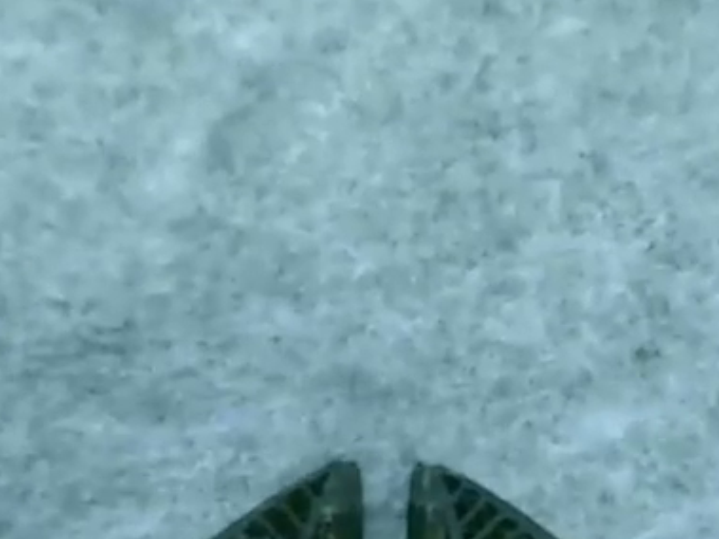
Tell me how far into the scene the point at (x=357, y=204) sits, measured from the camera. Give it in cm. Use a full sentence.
The distance between the lens and the point at (x=357, y=204) is 11.9 cm.
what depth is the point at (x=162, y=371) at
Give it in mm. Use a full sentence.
The distance from the camera to the point at (x=162, y=371) is 117 mm.
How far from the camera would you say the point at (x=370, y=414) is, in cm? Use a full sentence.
The distance from the camera to the point at (x=370, y=414) is 11.7 cm.
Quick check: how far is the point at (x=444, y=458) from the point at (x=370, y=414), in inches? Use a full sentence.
The 3D distance between the point at (x=444, y=458) and the point at (x=370, y=414) comes to 0.5 in.
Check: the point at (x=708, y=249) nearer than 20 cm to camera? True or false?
True.
